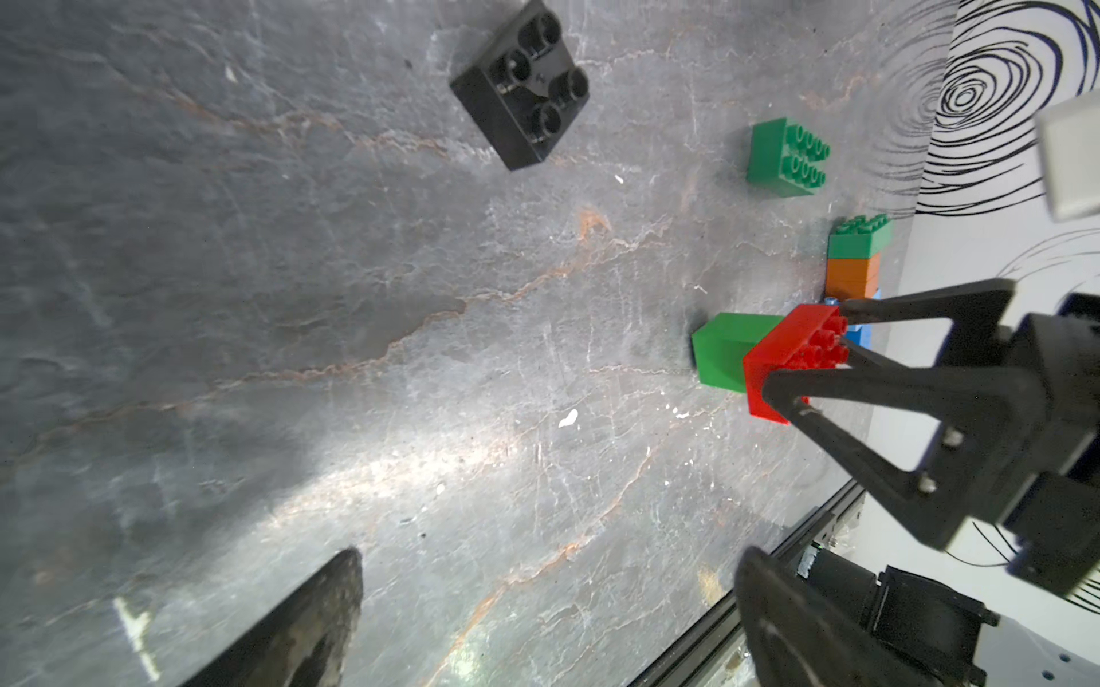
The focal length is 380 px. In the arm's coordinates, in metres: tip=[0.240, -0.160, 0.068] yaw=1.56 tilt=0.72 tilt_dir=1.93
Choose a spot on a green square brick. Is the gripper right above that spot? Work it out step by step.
Green square brick: at (861, 237)
Where the gripper would land: (440, 464)
Error right in the picture ≈ 0.374 m
Error up in the picture ≈ 0.083 m
Picture right, in the arm's axes = (cos(yaw), sin(yaw)) = (cos(1.56), sin(1.56)) = (0.011, 1.000)
Picture up, in the arm's axes = (-sin(yaw), cos(yaw)) = (-1.000, 0.011)
Move = error right × picture right + error up × picture up = 0.374 × (0.011, 1.000) + 0.083 × (-1.000, 0.011) = (-0.079, 0.375) m
New position = tip + move = (0.240, -0.160) + (-0.079, 0.375) = (0.161, 0.215) m
Distance to move = √((-0.079)² + 0.375²) = 0.383 m
Lined up (within 0.02 m)? 0.383 ≥ 0.02, so no
